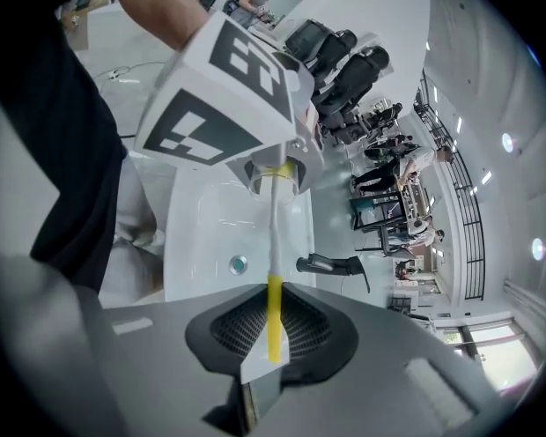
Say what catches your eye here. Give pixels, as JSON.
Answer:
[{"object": "brush", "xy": [274, 232]}]

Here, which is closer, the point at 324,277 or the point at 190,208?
the point at 190,208

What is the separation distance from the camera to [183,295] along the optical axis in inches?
8.41

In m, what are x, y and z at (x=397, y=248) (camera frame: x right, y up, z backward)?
(2.837, -0.679, -2.302)

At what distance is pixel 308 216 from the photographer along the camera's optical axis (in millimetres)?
430

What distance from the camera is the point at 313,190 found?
1.35 m

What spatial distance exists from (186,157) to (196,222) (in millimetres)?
223

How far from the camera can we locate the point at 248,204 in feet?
1.13

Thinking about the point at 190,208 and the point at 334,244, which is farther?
the point at 334,244

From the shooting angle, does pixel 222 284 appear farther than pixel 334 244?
No

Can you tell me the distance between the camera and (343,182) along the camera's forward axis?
184.6cm

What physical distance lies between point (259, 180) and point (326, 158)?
74.55 inches

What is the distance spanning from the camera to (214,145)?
69 millimetres

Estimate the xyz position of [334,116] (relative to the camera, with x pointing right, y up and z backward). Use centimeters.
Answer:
(51.7, 87.0, -90.2)

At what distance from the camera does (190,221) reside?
255 mm

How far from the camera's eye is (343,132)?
988 mm

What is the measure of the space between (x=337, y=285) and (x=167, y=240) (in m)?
1.57

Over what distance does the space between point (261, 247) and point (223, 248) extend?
102mm
